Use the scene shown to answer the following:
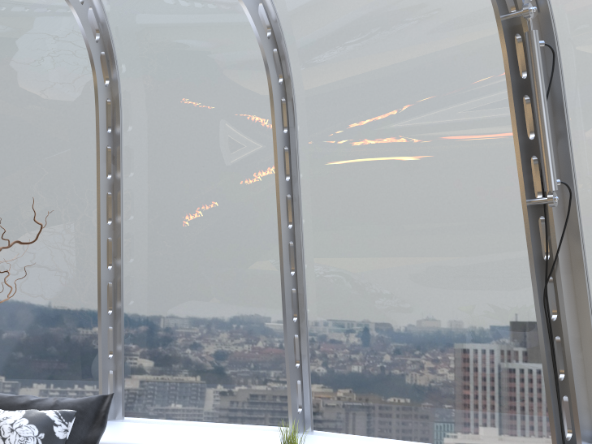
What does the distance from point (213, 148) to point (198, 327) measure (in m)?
1.19

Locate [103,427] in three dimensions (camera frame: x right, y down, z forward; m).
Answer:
(-0.89, 0.95, 3.30)

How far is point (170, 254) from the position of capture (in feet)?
15.5

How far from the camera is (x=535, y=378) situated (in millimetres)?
3807

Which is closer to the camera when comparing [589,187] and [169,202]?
[589,187]

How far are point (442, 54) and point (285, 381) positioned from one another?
7.48 feet

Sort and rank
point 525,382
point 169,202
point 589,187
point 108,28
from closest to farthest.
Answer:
point 589,187 → point 525,382 → point 108,28 → point 169,202

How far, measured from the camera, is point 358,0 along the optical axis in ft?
13.0

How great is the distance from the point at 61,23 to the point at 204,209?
1459mm

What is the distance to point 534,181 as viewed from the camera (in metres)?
3.67

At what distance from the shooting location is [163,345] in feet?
15.7

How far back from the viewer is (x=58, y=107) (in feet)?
15.4

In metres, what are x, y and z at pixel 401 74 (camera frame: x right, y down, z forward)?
(0.59, -0.83, 4.07)

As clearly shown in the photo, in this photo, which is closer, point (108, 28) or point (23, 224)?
point (108, 28)

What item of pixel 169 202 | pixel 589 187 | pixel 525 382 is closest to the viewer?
pixel 589 187

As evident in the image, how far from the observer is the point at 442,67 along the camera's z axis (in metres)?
3.93

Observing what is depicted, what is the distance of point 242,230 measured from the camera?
467 centimetres

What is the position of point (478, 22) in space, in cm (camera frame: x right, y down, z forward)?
(93, -102, 374)

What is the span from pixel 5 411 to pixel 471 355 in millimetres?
2417

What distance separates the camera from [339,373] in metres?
4.54

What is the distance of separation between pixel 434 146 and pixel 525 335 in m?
1.11

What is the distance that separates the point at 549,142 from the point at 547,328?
0.87 metres

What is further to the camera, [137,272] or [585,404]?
[137,272]
